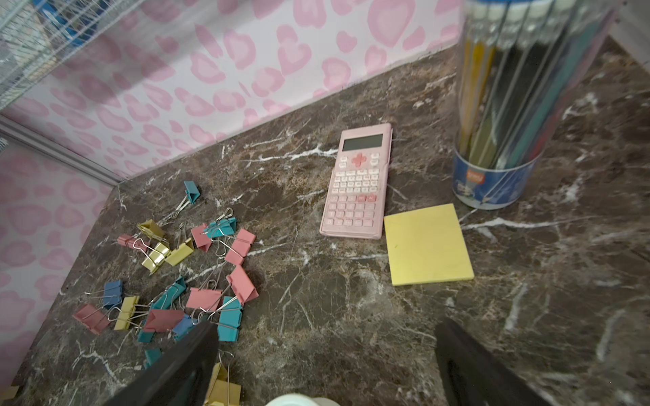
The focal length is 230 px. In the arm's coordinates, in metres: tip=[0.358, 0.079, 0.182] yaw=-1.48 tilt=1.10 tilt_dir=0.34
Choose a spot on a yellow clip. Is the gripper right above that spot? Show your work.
Yellow clip: pixel (179, 254)
Going straight down, the gripper lands at: (396, 351)
Error right in the image ~ -0.361 m
Error up in the image ~ 0.142 m
Image right, in the arm's axes = (cos(yaw), sin(yaw)) = (cos(-1.48), sin(-1.48)) = (0.091, -0.996)
Image up, in the arm's axes = (-sin(yaw), cos(yaw)) = (0.996, 0.091)
Move = error right * image right + error up * image up = -0.361 * (0.091, -0.996) + 0.142 * (0.996, 0.091) = (0.109, 0.372) m
Goal = tip + move = (0.358, 0.079) + (0.109, 0.372) = (0.467, 0.451) m
Distance to move = sqrt(0.109**2 + 0.372**2) = 0.388 m
Lined up (within 0.02 m)? 0.388 >= 0.02, so no
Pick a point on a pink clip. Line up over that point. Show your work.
Pink clip: pixel (242, 286)
Going straight down, the gripper lands at: (396, 351)
Error right in the image ~ -0.192 m
Error up in the image ~ 0.072 m
Image right, in the arm's axes = (cos(yaw), sin(yaw)) = (cos(-1.48), sin(-1.48)) = (0.091, -0.996)
Image up, in the arm's axes = (-sin(yaw), cos(yaw)) = (0.996, 0.091)
Move = error right * image right + error up * image up = -0.192 * (0.091, -0.996) + 0.072 * (0.996, 0.091) = (0.054, 0.198) m
Goal = tip + move = (0.358, 0.079) + (0.054, 0.198) = (0.412, 0.277) m
Distance to move = sqrt(0.054**2 + 0.198**2) = 0.205 m
Lined up to begin with (within 0.02 m)? 0.205 >= 0.02, so no
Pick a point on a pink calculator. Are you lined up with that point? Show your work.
Pink calculator: pixel (353, 215)
Going straight down, the gripper lands at: (396, 351)
Error right in the image ~ -0.027 m
Error up in the image ~ 0.138 m
Image right, in the arm's axes = (cos(yaw), sin(yaw)) = (cos(-1.48), sin(-1.48)) = (0.091, -0.996)
Image up, in the arm's axes = (-sin(yaw), cos(yaw)) = (0.996, 0.091)
Move = error right * image right + error up * image up = -0.027 * (0.091, -0.996) + 0.138 * (0.996, 0.091) = (0.135, 0.039) m
Goal = tip + move = (0.358, 0.079) + (0.135, 0.039) = (0.493, 0.118) m
Distance to move = sqrt(0.135**2 + 0.039**2) = 0.141 m
Lined up (within 0.02 m)? 0.141 >= 0.02, so no
